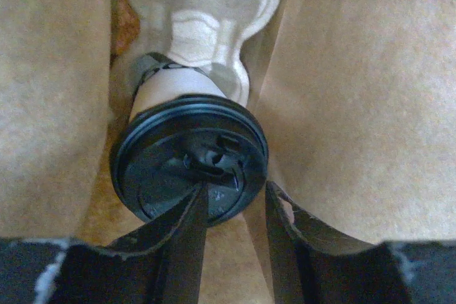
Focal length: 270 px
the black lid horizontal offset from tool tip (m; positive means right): -0.025
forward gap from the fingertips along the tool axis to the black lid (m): 0.022
